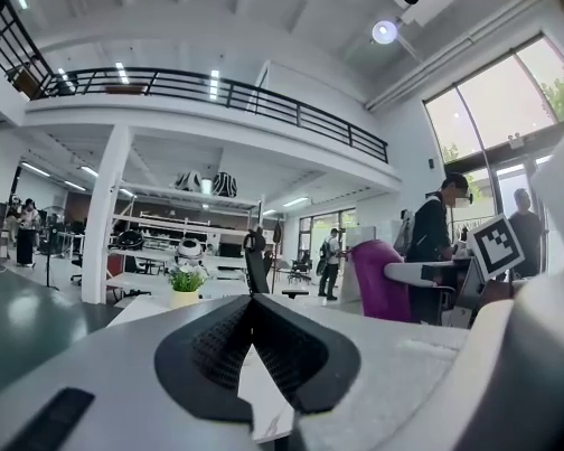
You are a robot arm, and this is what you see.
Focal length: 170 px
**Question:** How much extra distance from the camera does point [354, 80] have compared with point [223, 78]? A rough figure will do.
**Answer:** Around 1.6m, I think.

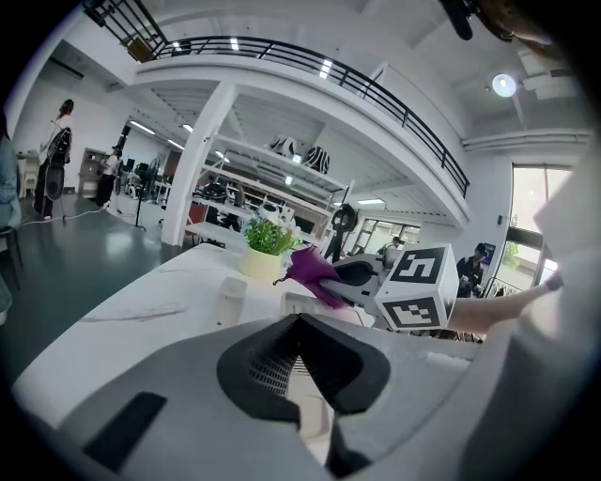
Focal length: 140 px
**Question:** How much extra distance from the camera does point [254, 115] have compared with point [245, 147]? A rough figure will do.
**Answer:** Around 0.7m, I think.

